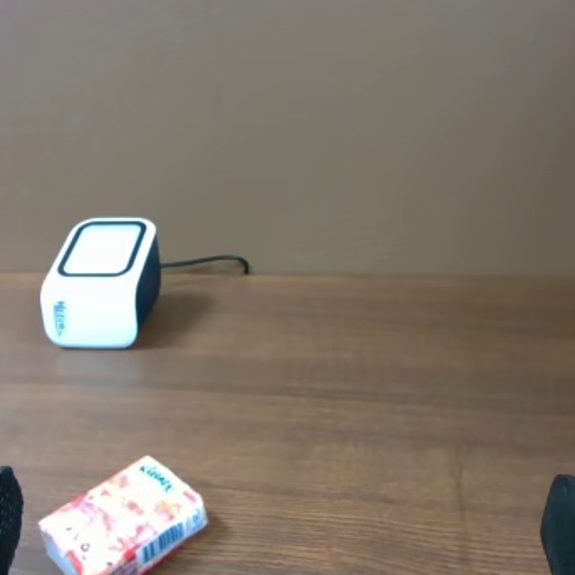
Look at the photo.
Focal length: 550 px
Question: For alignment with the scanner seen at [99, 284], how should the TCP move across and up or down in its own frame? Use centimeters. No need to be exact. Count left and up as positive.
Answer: (17, -12)

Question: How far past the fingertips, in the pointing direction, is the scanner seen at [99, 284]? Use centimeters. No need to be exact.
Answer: 38

